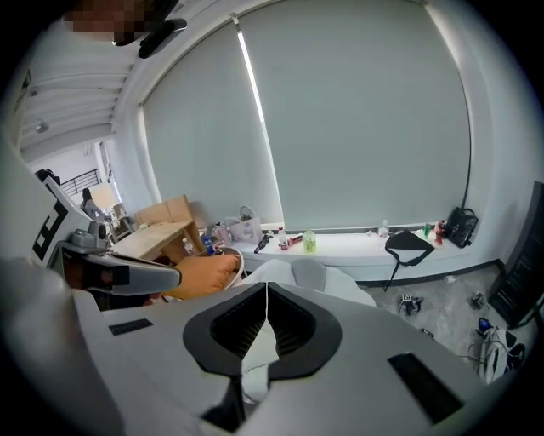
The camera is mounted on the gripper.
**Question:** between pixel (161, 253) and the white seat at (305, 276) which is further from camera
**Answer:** pixel (161, 253)

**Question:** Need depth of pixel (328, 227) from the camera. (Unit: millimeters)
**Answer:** approx. 980mm

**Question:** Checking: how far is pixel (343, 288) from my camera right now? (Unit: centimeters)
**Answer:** approx. 68cm

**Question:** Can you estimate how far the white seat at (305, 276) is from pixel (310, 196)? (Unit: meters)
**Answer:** approx. 0.56m

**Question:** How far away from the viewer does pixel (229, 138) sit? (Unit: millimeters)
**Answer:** approx. 958mm

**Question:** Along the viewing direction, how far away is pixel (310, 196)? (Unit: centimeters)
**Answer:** approx. 93cm

